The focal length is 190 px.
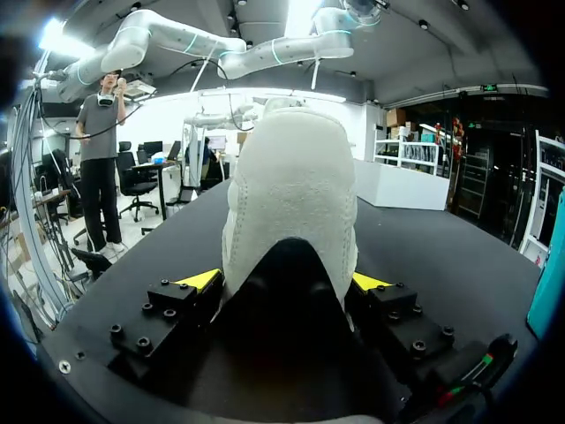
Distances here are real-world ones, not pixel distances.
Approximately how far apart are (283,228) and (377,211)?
35.2 cm

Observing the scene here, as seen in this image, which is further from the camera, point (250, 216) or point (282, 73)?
point (282, 73)

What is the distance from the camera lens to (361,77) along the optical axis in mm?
3839

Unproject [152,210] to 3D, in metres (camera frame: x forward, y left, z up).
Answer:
(2.396, 2.053, -0.034)

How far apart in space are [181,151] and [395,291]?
2250 millimetres

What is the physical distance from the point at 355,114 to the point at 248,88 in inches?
113.07

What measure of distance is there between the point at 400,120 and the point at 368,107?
974mm

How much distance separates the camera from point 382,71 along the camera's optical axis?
319.5 cm

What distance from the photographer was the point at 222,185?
0.543 meters

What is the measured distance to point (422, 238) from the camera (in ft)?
0.779

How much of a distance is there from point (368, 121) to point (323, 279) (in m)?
5.353

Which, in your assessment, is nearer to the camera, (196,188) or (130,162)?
(196,188)

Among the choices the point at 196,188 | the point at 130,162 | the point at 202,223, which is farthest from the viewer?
the point at 130,162

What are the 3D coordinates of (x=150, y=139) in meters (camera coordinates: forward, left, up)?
(4.021, 3.762, 1.957)

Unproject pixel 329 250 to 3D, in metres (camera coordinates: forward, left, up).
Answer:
(0.078, -0.020, -0.018)

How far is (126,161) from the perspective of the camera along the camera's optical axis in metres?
1.965

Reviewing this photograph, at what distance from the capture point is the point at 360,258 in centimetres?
18.7

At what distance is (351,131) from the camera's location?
14.509ft

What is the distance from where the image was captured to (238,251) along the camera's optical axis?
0.081 m

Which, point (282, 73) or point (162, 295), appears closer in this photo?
point (162, 295)

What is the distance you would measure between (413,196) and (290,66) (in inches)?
194.21

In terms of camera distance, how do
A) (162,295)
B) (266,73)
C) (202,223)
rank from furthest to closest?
1. (266,73)
2. (202,223)
3. (162,295)

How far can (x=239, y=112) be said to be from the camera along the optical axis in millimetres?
1395
